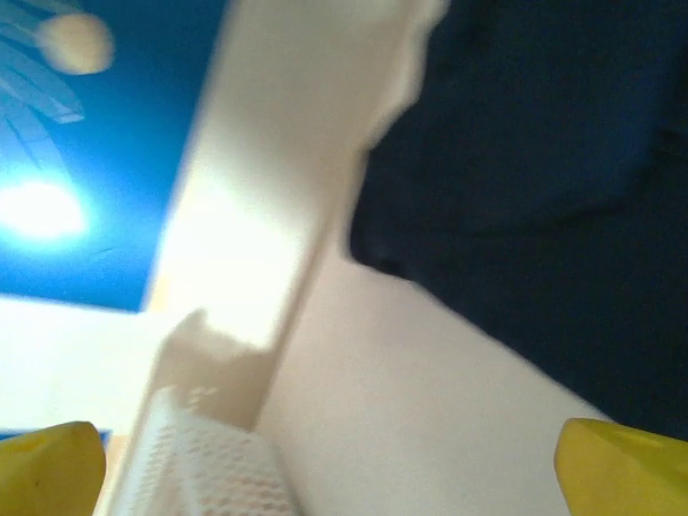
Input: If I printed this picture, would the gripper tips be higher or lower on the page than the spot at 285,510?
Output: In the picture, the gripper tips appear higher than the spot at 285,510.
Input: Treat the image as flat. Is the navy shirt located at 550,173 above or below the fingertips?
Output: The navy shirt located at 550,173 appears above the fingertips in the image.
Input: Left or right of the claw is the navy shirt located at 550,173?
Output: It's right for the navy shirt located at 550,173.
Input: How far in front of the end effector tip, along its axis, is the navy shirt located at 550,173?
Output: 148 millimetres in the pointing direction.
